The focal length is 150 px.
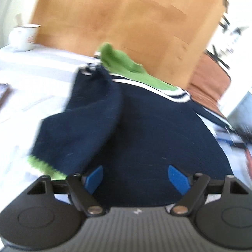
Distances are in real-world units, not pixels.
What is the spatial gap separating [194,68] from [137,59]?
276 millimetres

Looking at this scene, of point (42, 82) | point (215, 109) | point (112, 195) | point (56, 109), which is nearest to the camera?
point (112, 195)

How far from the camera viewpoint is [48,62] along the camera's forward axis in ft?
1.037

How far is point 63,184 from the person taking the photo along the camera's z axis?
0.086 m

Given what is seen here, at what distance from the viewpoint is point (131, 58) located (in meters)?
0.548

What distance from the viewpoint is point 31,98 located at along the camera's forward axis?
20.2cm

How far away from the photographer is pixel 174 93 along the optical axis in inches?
17.33

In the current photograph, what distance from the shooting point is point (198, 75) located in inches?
24.28

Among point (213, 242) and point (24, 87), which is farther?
point (24, 87)

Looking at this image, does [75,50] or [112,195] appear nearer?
[112,195]

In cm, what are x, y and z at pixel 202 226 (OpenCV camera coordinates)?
(3.0, 4.0, 4.1)

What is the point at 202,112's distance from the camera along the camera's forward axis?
1.523 ft

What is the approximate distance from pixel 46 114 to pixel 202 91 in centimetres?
73.0

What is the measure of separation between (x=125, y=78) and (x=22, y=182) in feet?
1.117

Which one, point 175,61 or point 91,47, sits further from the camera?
point 175,61

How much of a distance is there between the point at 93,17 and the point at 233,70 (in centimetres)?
78.0

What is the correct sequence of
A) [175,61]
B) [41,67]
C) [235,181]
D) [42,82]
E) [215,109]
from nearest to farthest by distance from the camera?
[235,181] → [42,82] → [41,67] → [175,61] → [215,109]

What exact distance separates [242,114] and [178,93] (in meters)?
0.528

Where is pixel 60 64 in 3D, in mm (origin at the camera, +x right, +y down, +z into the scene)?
(-174, -162, 332)

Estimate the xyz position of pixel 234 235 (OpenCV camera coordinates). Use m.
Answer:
(0.041, 0.042, 0.031)

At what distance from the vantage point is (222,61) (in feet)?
1.946

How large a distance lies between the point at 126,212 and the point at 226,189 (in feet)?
0.198

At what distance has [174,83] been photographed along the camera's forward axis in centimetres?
64.0
